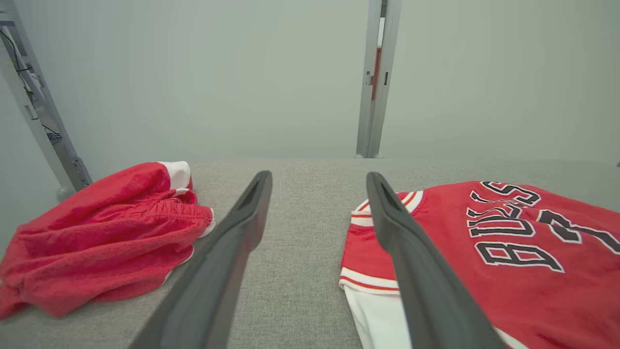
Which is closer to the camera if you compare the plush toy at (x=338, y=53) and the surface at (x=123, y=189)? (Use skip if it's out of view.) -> skip
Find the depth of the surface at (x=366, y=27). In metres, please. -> The distance between the camera and the surface at (x=366, y=27) comes out to 0.611 m.
